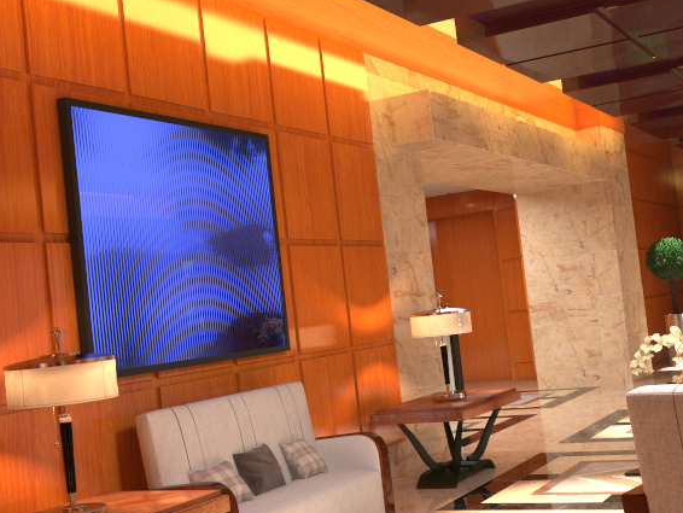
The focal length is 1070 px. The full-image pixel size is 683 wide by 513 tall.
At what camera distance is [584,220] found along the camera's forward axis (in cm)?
1475

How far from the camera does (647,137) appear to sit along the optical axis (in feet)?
62.9

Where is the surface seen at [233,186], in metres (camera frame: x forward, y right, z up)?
(6.72, -0.68, 0.44)

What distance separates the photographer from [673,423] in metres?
3.80

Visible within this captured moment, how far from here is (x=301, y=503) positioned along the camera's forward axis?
5.70m

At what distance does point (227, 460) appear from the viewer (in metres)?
5.78

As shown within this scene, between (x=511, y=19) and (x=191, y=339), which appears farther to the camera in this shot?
(x=511, y=19)

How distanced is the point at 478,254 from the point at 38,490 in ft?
42.0

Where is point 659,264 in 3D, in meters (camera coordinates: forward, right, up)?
(16.29, 4.79, -0.13)

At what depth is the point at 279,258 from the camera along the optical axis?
7.10 meters

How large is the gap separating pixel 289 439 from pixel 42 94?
8.23 ft

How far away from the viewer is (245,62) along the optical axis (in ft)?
23.4

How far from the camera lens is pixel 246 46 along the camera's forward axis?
23.5 ft

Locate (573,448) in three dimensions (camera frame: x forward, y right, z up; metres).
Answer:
(9.09, 1.96, -1.62)

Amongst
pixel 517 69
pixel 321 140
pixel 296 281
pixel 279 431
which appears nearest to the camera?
pixel 279 431

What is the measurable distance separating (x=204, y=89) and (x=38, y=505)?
2.83 meters

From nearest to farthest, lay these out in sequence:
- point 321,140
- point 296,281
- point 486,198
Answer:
point 296,281 < point 321,140 < point 486,198

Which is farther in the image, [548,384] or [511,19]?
[548,384]

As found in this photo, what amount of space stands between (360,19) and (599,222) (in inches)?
269

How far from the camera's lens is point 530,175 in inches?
508

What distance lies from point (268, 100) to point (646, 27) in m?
3.09

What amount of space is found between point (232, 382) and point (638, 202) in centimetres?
1263

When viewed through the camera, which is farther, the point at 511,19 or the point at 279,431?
the point at 511,19
